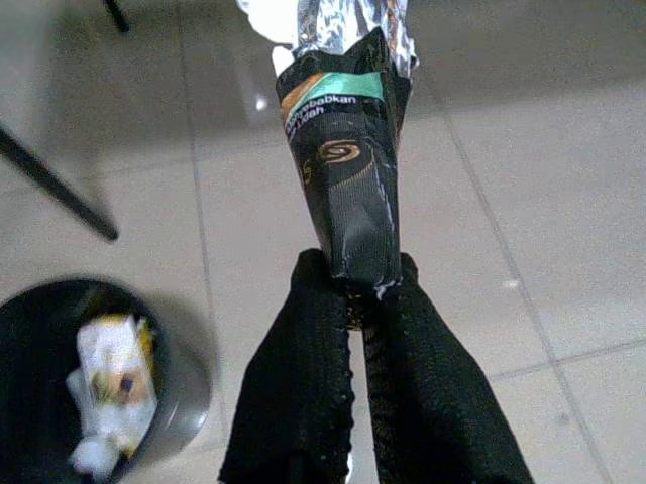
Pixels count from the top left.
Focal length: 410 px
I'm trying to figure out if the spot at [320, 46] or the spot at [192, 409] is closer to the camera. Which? the spot at [320, 46]
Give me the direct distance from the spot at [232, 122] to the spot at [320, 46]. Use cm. 82.6 cm
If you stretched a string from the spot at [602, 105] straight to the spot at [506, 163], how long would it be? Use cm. 27.1 cm
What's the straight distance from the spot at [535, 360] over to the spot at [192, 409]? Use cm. 57.6 cm
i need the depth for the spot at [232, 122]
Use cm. 89.8 cm
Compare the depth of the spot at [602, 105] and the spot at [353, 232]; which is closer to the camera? the spot at [353, 232]
